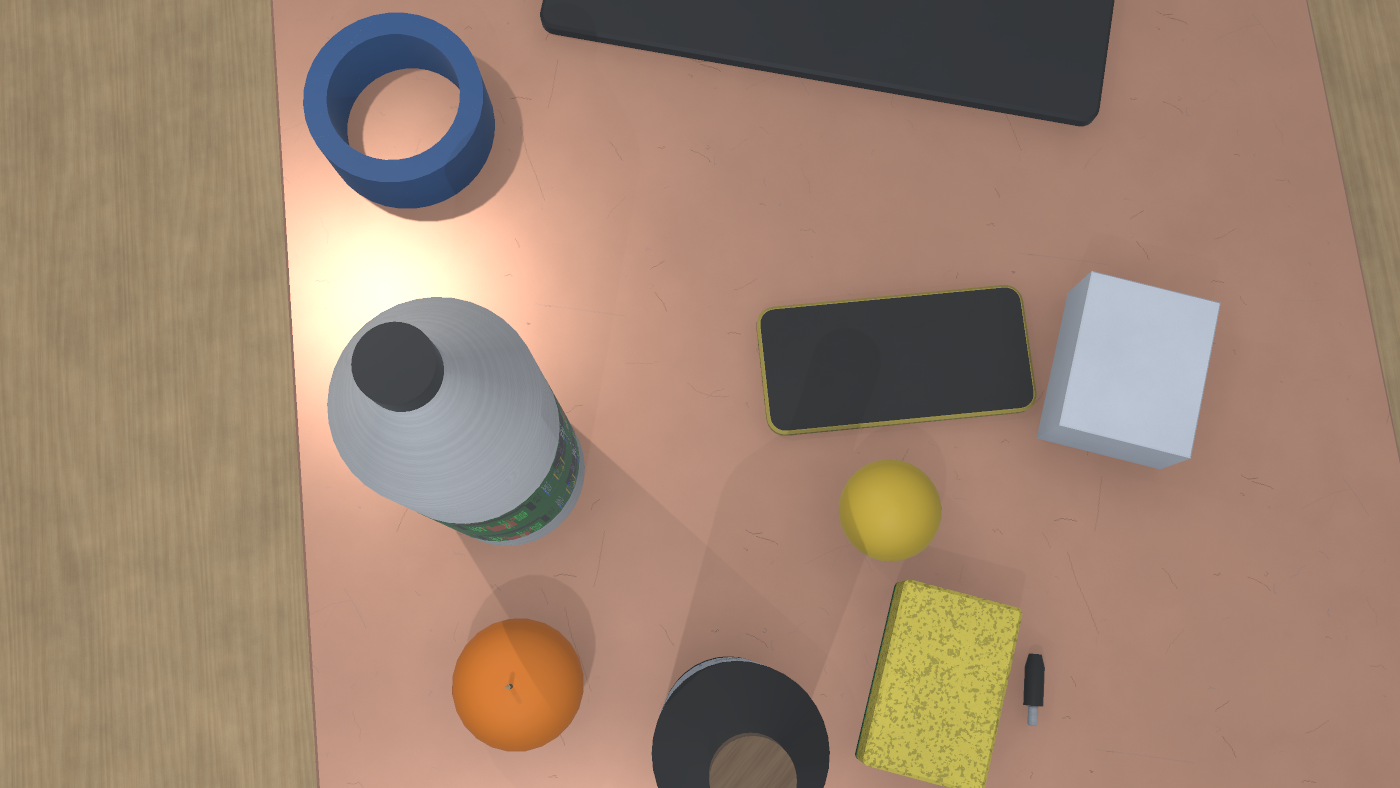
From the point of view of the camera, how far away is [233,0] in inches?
59.93

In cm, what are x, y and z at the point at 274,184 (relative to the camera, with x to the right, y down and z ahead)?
(-46.4, -22.9, 148.5)

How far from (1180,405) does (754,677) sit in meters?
0.317

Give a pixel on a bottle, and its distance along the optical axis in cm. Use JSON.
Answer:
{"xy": [455, 422], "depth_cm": 51.5}

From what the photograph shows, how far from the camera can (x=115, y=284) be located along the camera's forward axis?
1464 mm

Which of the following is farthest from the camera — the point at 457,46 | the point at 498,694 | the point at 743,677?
the point at 457,46

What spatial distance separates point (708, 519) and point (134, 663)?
86.9 cm

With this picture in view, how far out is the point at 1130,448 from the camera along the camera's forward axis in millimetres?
755

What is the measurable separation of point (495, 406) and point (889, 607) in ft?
1.074

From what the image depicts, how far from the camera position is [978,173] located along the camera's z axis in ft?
2.694

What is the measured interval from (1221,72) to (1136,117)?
0.201 feet

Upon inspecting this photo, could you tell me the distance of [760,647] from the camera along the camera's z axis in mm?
770

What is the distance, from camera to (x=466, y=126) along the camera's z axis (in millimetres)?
773

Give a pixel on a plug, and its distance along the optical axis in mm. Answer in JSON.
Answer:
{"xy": [1034, 686], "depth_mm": 757}

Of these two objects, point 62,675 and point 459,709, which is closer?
point 459,709

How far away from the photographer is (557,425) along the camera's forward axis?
2.051 feet

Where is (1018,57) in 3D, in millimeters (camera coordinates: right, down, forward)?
(192, -203, 822)

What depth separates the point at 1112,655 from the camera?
0.771 metres

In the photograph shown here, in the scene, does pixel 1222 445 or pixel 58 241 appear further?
pixel 58 241
